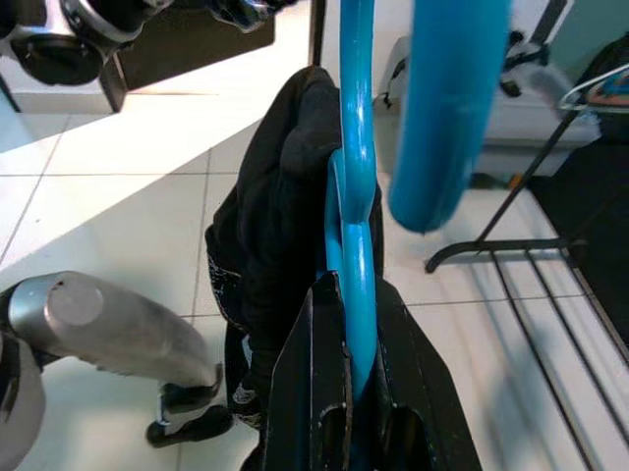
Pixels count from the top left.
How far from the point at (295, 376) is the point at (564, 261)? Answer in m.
1.216 metres or so.
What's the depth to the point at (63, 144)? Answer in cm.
Somewhere near 122.4 centimetres.
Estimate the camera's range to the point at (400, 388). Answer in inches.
About 2.6 inches.
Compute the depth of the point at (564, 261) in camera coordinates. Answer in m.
The depth is 1.073 metres.
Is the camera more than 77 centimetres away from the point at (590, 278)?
yes
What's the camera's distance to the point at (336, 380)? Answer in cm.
Roughly 6.5 centimetres.
